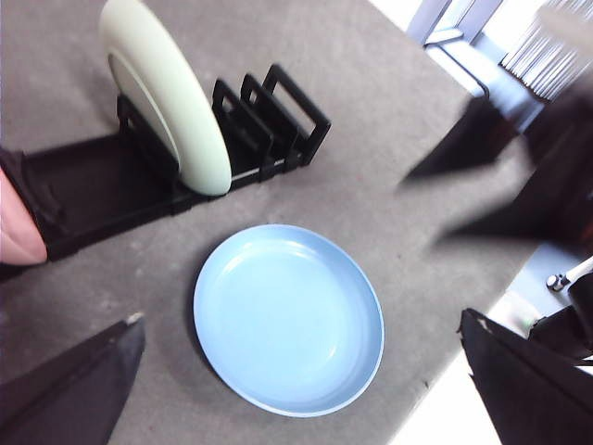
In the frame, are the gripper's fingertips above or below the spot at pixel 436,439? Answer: Above.
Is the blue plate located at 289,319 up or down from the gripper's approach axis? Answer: down
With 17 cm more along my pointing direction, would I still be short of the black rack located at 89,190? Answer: Yes.
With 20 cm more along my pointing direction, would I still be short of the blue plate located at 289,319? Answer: Yes.
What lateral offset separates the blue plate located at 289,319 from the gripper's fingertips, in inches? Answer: left by 0.6
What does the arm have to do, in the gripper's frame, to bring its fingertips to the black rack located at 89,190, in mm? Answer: left by 221, down by 50, forward by 313
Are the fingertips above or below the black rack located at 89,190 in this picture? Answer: Below.
